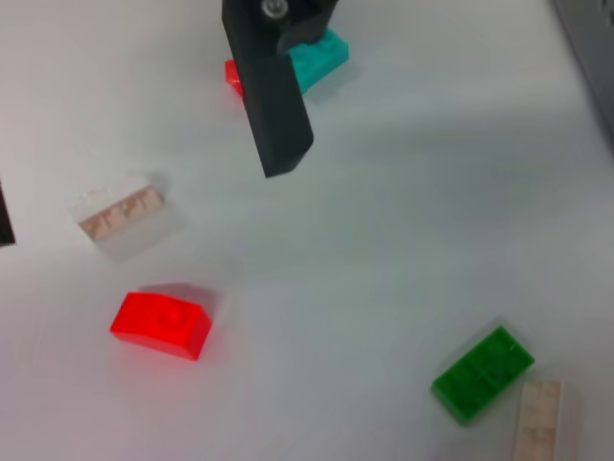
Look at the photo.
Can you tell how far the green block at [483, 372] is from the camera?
Approximately 0.196m.
